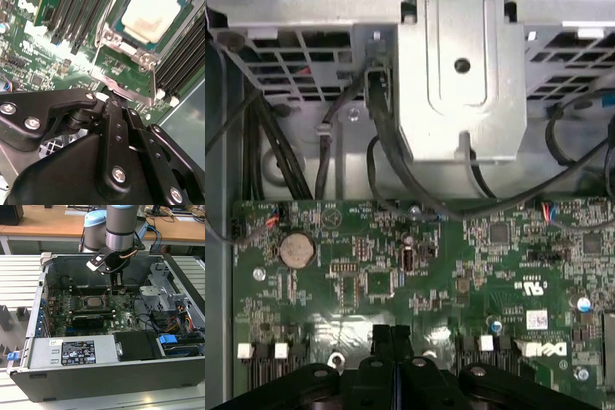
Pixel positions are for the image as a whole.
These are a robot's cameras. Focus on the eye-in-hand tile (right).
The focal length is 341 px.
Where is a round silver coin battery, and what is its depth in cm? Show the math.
Position in the image: (295, 248)
Endpoints: (279, 250), (315, 250)
Apparent span = 315 − 279 = 36 px
Real span ≈ 2.1 cm
Distance from the camera = focal length × real span / apparent span = 341 × 2.1 / 36 = 19.9 cm
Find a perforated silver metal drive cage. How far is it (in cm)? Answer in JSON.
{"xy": [459, 76], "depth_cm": 12.6}
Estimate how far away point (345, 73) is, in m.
0.172
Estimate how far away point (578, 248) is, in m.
0.207
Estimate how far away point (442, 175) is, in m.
0.221
